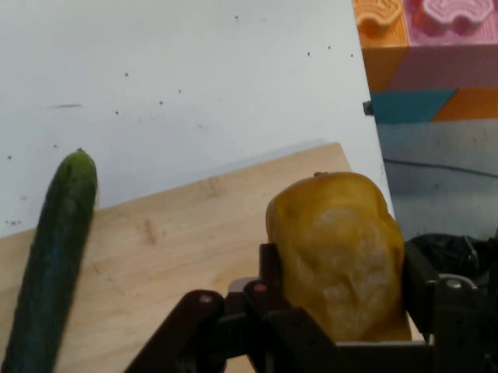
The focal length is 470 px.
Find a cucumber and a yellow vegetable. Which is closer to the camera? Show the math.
Cucumber: at (50, 249), depth ≈ 35.8 cm
Yellow vegetable: at (338, 256), depth ≈ 15.7 cm
Compare the depths: 15.7 < 35.8
Closer: yellow vegetable
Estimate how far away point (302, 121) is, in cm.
45.5
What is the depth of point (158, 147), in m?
0.45
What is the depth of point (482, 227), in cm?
136.1
